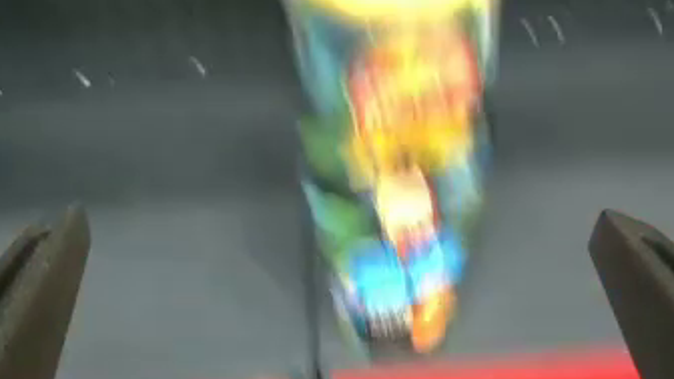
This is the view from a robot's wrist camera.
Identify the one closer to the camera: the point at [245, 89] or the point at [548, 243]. The point at [548, 243].
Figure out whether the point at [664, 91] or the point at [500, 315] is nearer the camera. The point at [500, 315].
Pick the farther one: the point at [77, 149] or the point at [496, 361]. The point at [77, 149].
